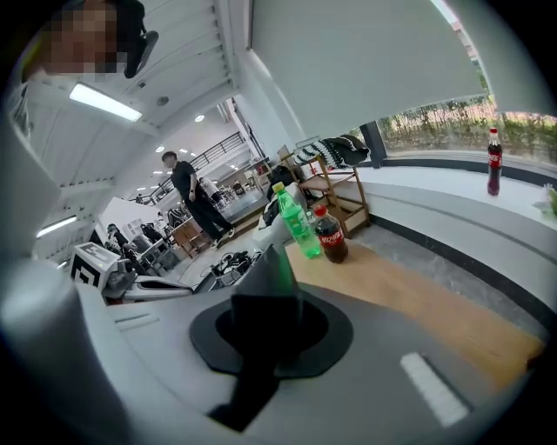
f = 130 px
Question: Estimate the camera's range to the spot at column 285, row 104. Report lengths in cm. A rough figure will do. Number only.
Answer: 148

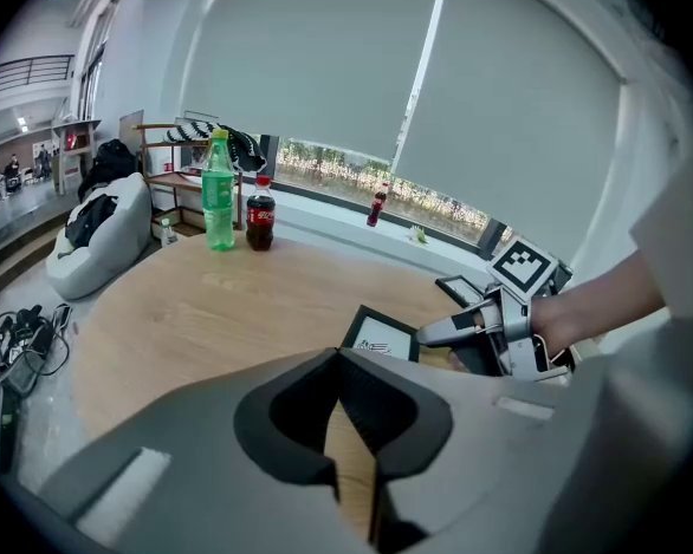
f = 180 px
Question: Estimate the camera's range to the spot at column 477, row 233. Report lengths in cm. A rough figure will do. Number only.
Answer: 115

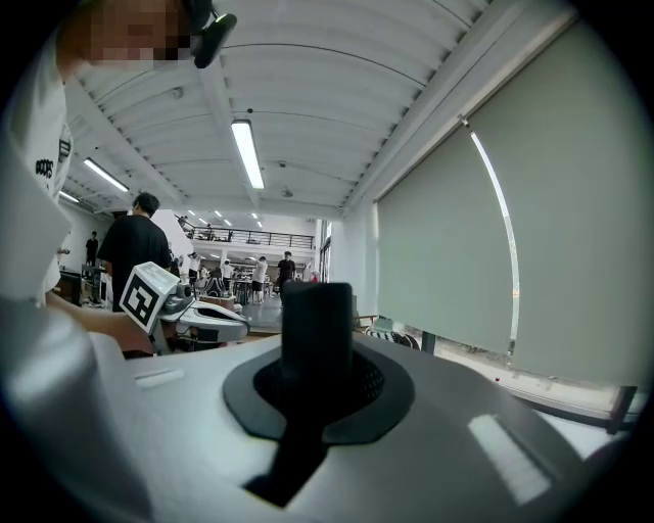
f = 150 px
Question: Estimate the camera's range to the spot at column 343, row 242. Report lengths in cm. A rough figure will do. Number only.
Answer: 356

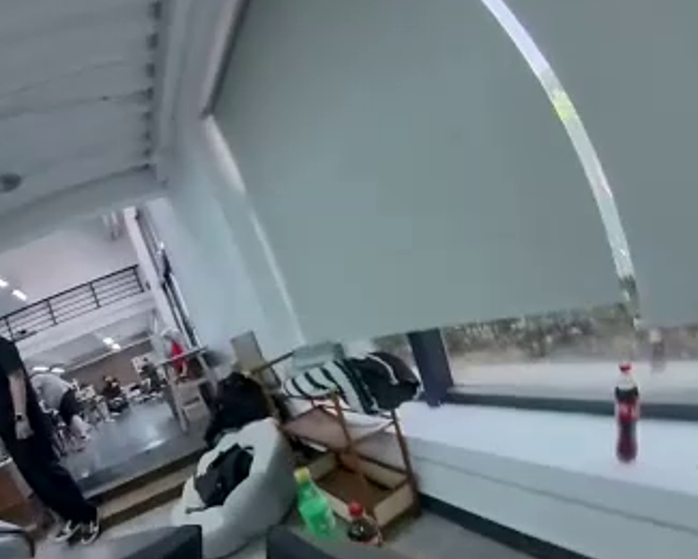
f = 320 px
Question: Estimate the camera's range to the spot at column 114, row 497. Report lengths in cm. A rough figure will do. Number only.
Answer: 177

